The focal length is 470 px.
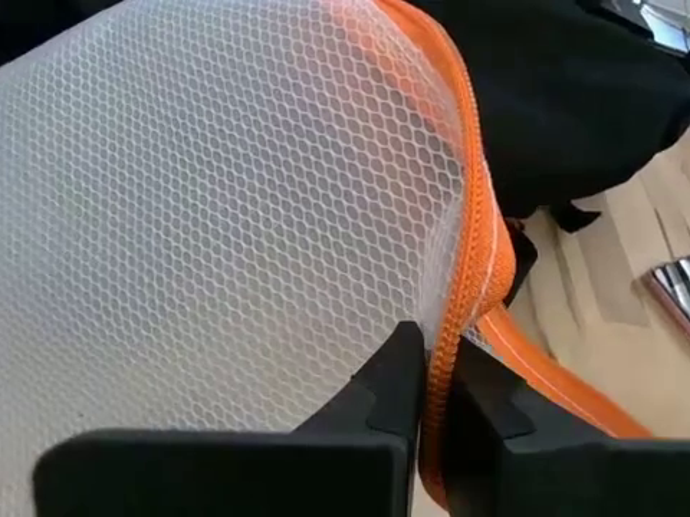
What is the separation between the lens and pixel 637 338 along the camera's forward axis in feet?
1.026

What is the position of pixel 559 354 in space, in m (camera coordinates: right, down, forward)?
(0.139, 0.062, 0.290)

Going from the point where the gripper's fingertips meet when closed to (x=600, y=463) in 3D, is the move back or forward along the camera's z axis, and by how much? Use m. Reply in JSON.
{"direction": "back", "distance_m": 0.074}

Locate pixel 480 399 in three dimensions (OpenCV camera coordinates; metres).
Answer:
(0.020, 0.020, 0.065)

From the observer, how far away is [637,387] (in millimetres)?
289

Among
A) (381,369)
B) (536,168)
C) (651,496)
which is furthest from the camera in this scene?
(536,168)

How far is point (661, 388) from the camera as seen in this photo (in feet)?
0.959

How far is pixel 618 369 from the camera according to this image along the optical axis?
0.293 meters

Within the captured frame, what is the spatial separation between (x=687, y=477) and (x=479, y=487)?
0.035 m

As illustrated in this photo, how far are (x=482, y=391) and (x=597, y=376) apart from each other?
0.266 m

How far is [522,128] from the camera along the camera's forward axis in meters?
0.243

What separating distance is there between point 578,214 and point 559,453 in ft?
1.162

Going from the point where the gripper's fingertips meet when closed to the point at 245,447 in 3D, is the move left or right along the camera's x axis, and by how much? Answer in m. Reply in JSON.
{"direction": "left", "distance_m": 0.026}

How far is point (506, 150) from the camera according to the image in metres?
0.241

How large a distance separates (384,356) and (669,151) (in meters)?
0.541

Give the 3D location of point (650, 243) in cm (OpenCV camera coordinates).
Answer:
(26.1, -1.3, 37.6)

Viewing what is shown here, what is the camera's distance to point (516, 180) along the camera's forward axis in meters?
0.247

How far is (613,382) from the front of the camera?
28.6 centimetres

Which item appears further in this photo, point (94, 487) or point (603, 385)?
point (603, 385)

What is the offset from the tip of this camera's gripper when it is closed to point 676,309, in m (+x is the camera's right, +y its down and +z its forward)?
(0.230, 0.018, 0.220)

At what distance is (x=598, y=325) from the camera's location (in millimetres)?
311

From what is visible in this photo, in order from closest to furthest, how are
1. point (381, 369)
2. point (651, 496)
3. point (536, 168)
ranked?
point (651, 496)
point (381, 369)
point (536, 168)

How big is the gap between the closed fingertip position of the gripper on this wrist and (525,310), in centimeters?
22.0

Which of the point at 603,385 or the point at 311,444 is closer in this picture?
the point at 311,444

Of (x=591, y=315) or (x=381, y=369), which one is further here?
(x=591, y=315)

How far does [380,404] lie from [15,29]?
0.301 metres

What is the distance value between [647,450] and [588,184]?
0.252 m
